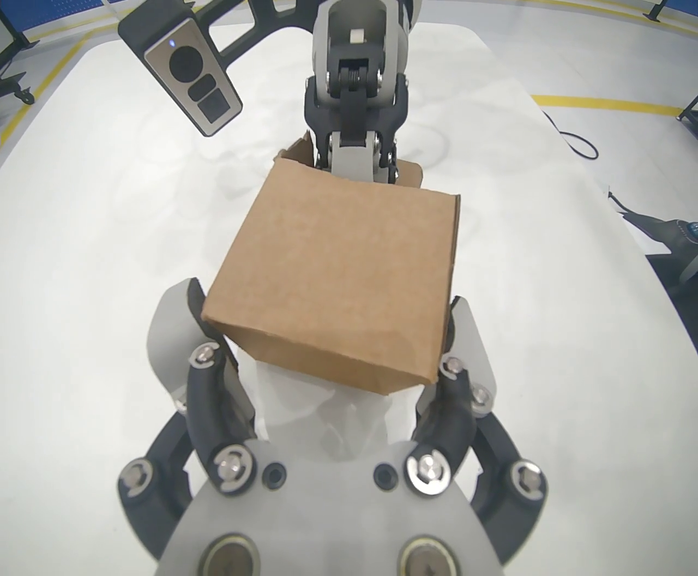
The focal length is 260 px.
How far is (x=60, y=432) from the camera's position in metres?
0.14

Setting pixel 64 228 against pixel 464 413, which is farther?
pixel 64 228

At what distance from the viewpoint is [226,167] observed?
229mm

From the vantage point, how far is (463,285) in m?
0.18

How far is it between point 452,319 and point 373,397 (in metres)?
0.07

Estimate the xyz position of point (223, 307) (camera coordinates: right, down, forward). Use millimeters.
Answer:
(-36, 5, 86)

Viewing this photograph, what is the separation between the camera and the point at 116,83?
296 millimetres

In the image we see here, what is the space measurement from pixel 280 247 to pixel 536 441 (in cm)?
17.1

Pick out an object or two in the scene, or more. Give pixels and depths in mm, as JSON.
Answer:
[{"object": "carton", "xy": [337, 283], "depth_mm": 91}]

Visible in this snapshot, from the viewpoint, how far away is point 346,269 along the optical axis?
9.4 cm

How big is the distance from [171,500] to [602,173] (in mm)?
1668

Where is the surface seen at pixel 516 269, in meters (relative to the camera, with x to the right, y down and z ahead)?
(0.134, -0.017, 0.187)

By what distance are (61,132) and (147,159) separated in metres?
0.14

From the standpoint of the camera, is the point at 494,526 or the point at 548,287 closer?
the point at 494,526

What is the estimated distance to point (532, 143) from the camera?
0.25 metres

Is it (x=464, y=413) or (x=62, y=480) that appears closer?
(x=464, y=413)

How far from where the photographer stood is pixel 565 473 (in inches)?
5.13

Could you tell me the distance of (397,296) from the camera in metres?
0.09
